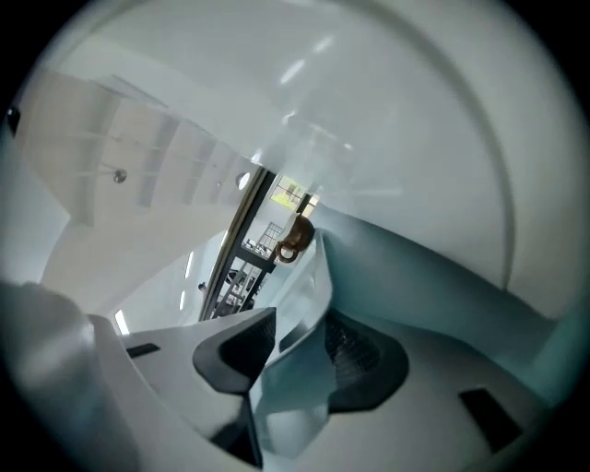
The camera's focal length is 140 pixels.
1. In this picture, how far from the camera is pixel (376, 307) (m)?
about 0.095 meters
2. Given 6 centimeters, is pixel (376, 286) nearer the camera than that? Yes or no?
no
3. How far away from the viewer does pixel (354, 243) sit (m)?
about 0.166 meters
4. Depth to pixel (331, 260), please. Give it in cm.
about 19.5 centimeters
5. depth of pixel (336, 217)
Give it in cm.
about 27.0 centimeters
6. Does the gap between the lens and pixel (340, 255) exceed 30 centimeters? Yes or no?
no
